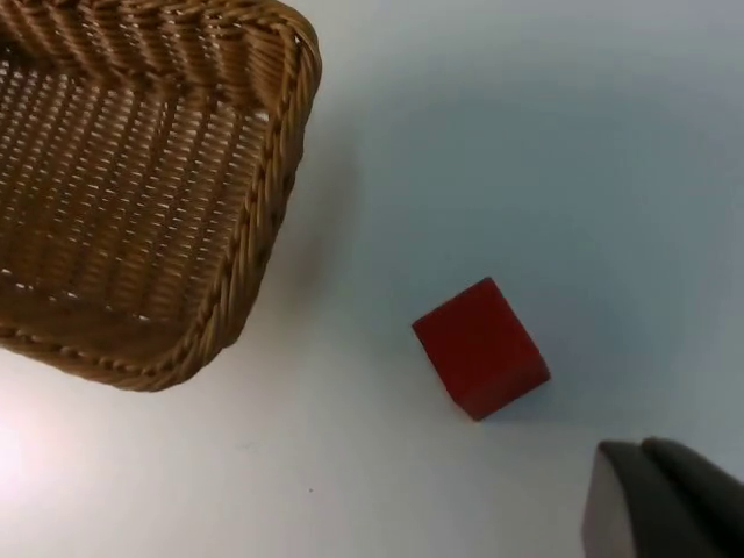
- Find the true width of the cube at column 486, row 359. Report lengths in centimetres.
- I'd say 4.7 centimetres.
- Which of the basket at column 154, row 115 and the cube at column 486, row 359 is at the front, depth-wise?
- Looks like the cube.
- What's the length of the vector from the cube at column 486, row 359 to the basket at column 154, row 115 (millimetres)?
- About 309 millimetres, straight-line.
